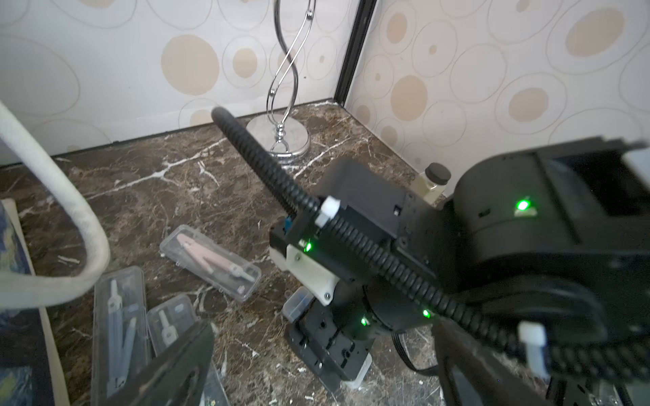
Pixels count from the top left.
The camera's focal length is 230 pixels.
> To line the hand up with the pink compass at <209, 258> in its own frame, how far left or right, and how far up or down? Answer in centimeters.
left 15.6 cm / down 11.9 cm
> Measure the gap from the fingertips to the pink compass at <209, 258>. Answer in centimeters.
27.0 cm
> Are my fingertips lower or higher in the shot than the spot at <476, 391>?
higher
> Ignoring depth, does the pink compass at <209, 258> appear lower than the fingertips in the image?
no
